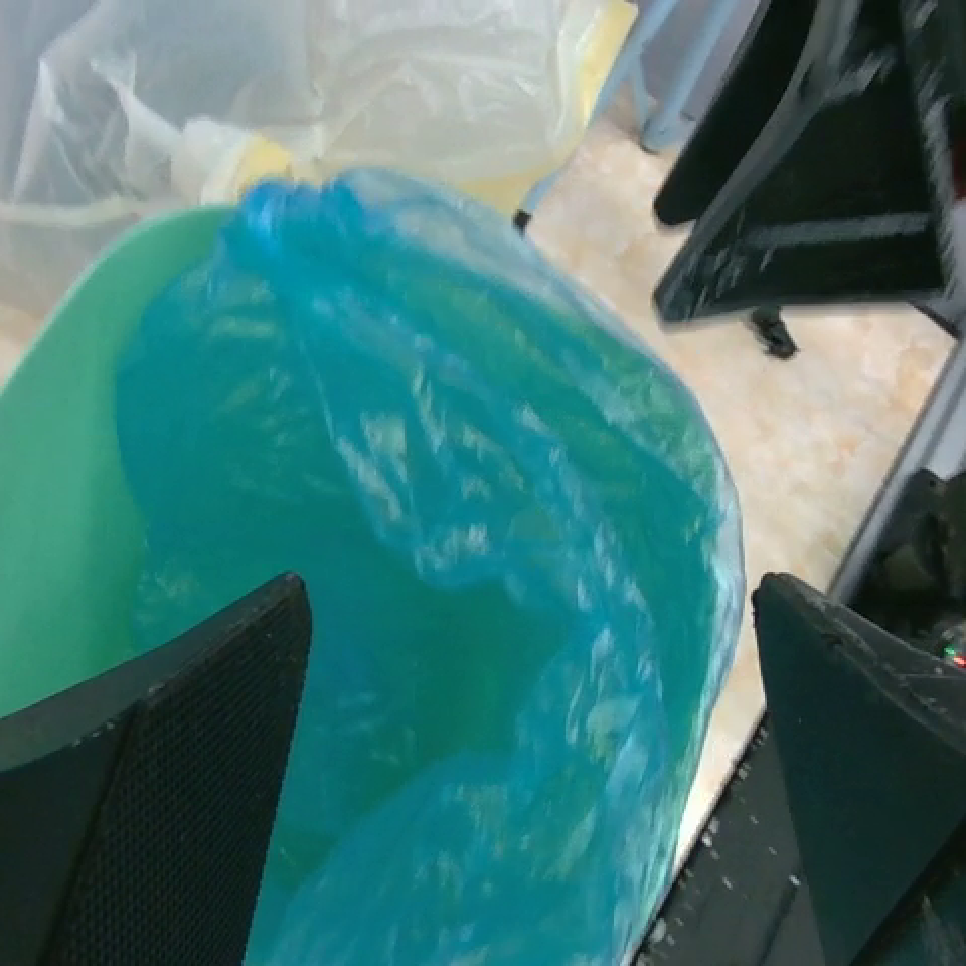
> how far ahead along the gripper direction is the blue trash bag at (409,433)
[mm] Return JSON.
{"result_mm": 92}
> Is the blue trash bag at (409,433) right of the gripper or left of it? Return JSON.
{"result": "left"}
